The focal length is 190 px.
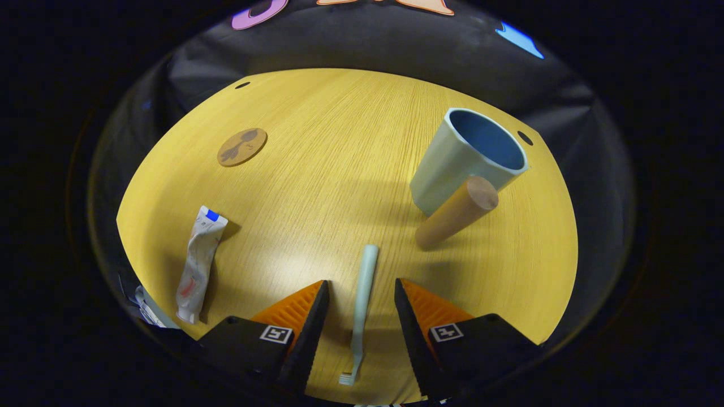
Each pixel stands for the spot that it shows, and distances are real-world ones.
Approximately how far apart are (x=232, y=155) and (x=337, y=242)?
203 mm

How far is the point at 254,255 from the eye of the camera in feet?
0.481

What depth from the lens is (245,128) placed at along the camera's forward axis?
23.2 centimetres

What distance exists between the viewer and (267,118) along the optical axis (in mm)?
244

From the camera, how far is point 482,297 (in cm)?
14.0

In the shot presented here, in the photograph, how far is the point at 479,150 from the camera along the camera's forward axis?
0.501 feet

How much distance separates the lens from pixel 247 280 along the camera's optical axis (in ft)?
0.440

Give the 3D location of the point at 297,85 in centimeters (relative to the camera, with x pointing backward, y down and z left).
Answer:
(-31.6, -33.1, 15.5)

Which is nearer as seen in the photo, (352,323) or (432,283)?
(352,323)

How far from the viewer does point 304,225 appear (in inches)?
6.53

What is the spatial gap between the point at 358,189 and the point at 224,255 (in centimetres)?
16.6

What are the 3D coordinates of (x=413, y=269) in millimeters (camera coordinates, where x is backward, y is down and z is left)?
(-154, 64, -47)

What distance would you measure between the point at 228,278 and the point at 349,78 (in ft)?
1.678

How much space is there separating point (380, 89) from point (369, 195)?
31.2 centimetres

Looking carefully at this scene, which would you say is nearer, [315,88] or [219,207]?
[219,207]

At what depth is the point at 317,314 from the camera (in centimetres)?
9.5

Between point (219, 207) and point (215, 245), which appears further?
point (219, 207)

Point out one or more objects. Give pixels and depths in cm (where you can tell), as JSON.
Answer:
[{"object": "toothpaste", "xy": [198, 265]}, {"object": "brown cylinder", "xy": [456, 212], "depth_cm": 9.3}, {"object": "toothbrush", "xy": [362, 305], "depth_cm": 13.1}]
